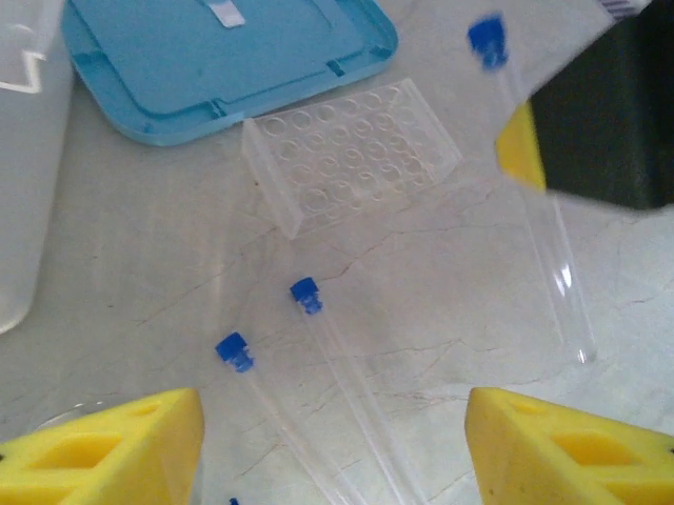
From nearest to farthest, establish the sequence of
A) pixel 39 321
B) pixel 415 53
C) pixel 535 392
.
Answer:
pixel 39 321 < pixel 535 392 < pixel 415 53

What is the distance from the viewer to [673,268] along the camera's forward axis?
13.69 inches

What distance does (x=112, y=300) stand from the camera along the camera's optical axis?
0.23m

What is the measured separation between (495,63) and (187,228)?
19.2 centimetres

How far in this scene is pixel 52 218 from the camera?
0.789 feet

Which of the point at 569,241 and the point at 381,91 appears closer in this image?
the point at 381,91

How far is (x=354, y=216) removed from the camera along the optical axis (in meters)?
0.29

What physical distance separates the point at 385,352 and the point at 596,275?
0.633 feet

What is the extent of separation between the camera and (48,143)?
0.22 meters

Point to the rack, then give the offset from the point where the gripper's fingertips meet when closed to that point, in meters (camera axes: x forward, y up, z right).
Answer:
[353,153], offset (0.181, 0.102, 0.014)

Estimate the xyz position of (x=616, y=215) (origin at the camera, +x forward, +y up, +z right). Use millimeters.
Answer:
(356, 34, 248)

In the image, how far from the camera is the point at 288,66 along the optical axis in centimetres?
32.1

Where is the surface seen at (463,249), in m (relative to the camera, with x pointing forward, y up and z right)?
(0.303, 0.003, 0.097)

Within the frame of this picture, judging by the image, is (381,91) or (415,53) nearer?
(381,91)

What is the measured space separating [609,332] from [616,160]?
23.5 centimetres

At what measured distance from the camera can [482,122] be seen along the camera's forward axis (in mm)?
358

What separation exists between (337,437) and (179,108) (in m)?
0.24

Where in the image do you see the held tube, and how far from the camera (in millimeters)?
(552, 248), 324 millimeters

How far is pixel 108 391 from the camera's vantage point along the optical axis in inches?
8.44
